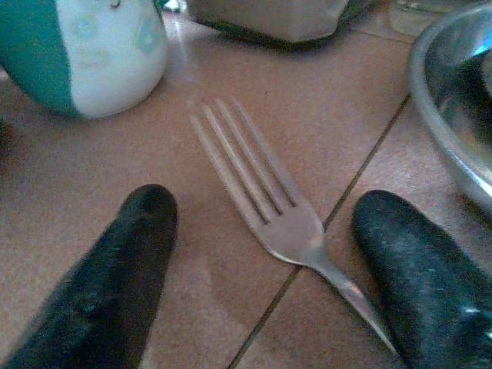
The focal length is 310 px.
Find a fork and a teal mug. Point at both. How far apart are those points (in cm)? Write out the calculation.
Fork: at (280, 217), depth ≈ 10.8 cm
Teal mug: at (88, 58), depth ≈ 12.0 cm
Gap in the image plane ≈ 9.6 cm
Depth gap = 12.0 - 10.8 = 1.2 cm
Straight-line distance = √(gap in the image plane² + depth gap²) = √(9.6² + 1.2²) = 9.7 cm
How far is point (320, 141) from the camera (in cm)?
12.7
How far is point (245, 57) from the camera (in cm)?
17.1
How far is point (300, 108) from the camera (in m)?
0.141
